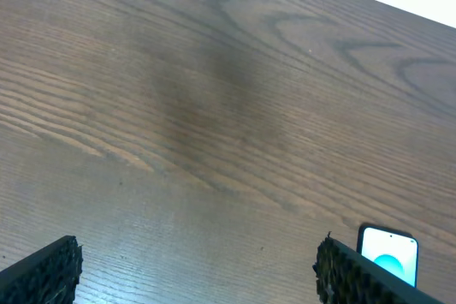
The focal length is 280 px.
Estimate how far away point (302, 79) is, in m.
0.385
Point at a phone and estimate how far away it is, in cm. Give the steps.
Position in the image: (386, 245)
Edge pixels: (359, 228), (418, 264)
Apparent span = sqrt((418 - 359)^2 + (264 - 228)^2) = 69 px
Physical span ≈ 8.2 cm
Depth = focal length * physical span / apparent span = 280 * 8.2 / 69 = 33.3 cm
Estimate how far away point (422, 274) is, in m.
0.346
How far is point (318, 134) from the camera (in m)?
0.370
